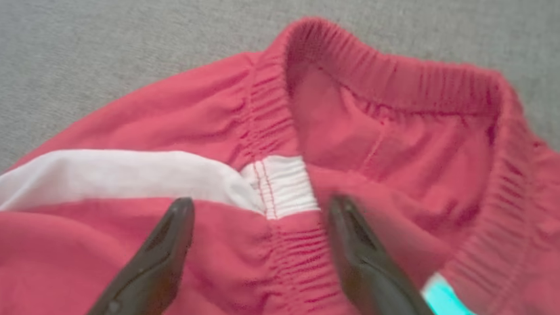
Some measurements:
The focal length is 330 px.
Depth reading at the spot at 230,165 (mm)? Just the number.
115
Please report how much more distance separates the camera from the spot at 27,288 than from the spot at 548,308. Report lengths in mm. Just the number.
26
hey which is further back, the spot at 277,259 or the spot at 523,46
spot at 523,46
Distance, the spot at 277,259 to the spot at 548,308 (mm)? Just the number.
71
